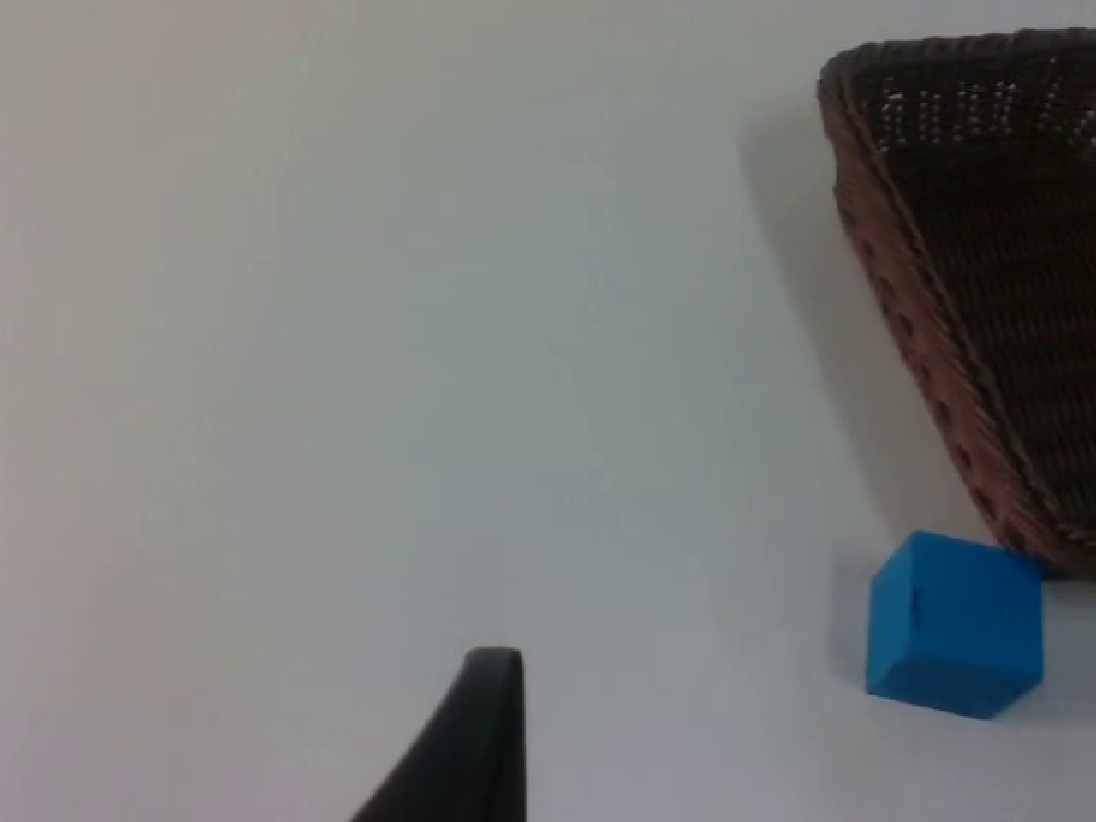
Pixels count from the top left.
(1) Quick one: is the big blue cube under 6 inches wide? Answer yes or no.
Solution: Yes.
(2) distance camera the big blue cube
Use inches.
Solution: Roughly 14.9 inches.
